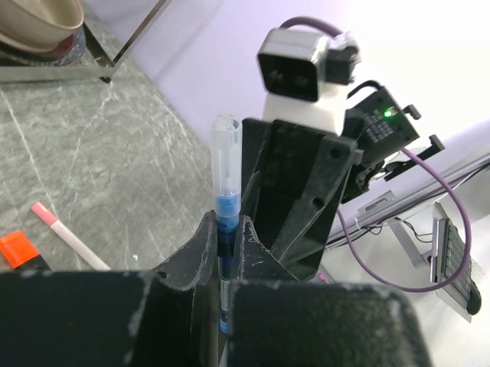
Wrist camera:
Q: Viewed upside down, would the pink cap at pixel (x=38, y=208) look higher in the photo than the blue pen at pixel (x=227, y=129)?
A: yes
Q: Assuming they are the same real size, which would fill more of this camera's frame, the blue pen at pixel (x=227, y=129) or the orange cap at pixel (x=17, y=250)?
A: the blue pen
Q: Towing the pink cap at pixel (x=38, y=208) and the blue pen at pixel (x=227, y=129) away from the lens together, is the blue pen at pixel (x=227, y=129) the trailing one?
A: yes
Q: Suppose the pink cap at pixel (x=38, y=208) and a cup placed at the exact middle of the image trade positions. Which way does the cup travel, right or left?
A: left
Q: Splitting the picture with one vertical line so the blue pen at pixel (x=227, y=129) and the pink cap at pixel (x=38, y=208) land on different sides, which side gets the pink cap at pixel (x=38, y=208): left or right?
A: left
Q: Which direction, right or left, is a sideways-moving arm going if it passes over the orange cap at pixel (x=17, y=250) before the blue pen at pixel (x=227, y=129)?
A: right
